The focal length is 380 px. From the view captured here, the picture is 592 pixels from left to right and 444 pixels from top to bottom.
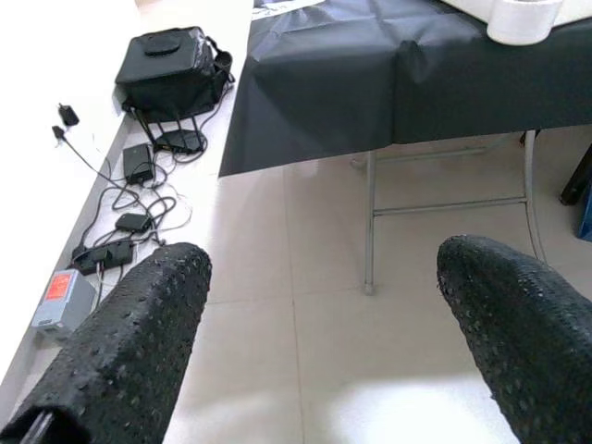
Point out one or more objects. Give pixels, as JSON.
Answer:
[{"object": "black bag", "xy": [171, 69]}]

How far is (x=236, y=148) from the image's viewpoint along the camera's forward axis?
41.2 cm

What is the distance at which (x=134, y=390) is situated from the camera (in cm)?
6.1

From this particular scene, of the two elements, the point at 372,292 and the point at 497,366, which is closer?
the point at 497,366

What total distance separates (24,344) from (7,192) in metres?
0.385

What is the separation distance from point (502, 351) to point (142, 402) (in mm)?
69

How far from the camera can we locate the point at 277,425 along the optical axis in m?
0.806

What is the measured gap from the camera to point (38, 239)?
103.7cm

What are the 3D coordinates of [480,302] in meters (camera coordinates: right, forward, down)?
(0.040, 0.081, 0.018)

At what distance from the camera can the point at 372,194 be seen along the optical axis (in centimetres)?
95.8

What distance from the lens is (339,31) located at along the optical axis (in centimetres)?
42.6

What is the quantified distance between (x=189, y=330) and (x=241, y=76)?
367 mm

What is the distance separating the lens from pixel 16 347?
36.03 inches

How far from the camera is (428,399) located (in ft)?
2.614

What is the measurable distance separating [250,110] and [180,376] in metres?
0.360

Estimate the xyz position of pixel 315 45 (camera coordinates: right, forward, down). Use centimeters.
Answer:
(1.9, 40.7, -19.1)

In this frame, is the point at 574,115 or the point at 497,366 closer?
the point at 497,366

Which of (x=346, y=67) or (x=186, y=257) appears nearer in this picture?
(x=186, y=257)
